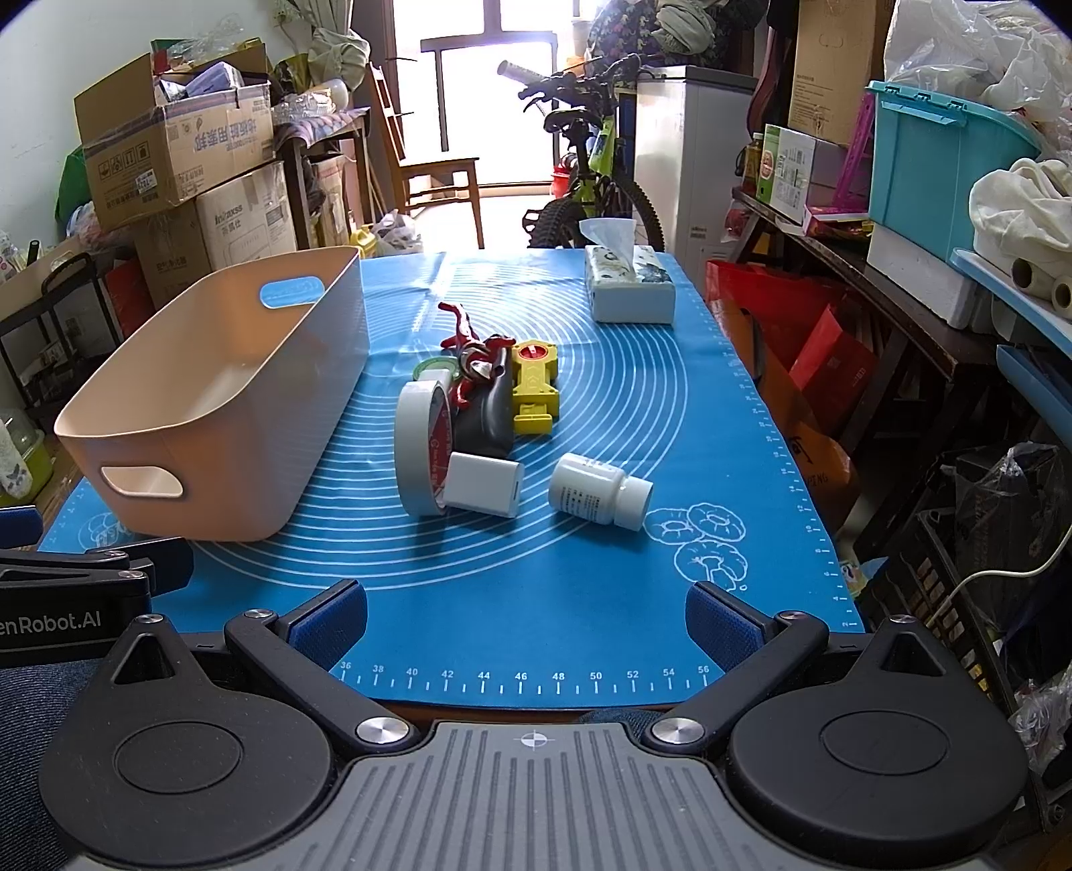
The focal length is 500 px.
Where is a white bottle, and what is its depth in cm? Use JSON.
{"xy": [593, 491], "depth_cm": 29.9}
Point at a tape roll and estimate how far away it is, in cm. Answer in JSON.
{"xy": [422, 433], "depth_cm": 27.9}
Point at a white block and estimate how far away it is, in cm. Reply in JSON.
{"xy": [486, 485], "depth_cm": 30.9}
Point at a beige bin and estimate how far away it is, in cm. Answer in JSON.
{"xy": [202, 427], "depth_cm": 23.0}
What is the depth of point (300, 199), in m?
1.17
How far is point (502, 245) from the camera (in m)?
2.10
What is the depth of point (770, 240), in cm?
117.7
